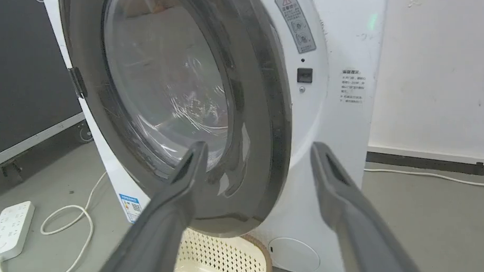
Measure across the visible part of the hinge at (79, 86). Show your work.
Actual size ≈ 6.1 cm
Endpoints: (73, 67), (83, 98)
Apparent size = √((83 - 73)² + (98 - 67)²) = 33 px
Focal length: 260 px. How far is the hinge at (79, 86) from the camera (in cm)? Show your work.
Depth = focal length · actual size / apparent size = 260 · 6.1 / 33 = 48.1 cm
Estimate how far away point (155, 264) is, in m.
0.065
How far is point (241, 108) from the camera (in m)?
0.272
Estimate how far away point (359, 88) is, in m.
0.346
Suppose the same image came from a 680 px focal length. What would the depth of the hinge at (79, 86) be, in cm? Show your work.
Depth = focal length · actual size / apparent size = 680 · 6.1 / 33 = 125.7 cm
